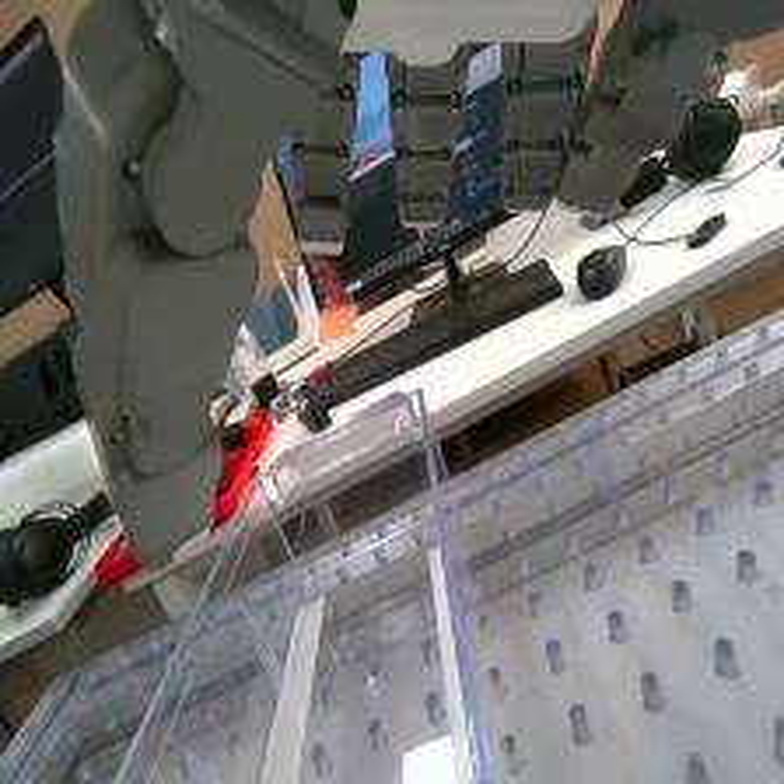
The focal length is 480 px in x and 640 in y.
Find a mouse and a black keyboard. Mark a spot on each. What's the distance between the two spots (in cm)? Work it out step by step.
Mouse: pixel (603, 271), depth ≈ 63.0 cm
Black keyboard: pixel (449, 323), depth ≈ 80.3 cm
Offset across the image ≈ 18.8 cm
Depth offset = 80.3 - 63.0 = 17.3 cm
Straight-line distance = √(offset across the image² + depth offset²) = √(18.8² + 17.3²) = 25.5 cm
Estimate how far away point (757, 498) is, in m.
0.195
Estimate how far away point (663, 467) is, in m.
0.235
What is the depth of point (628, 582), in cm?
19.2
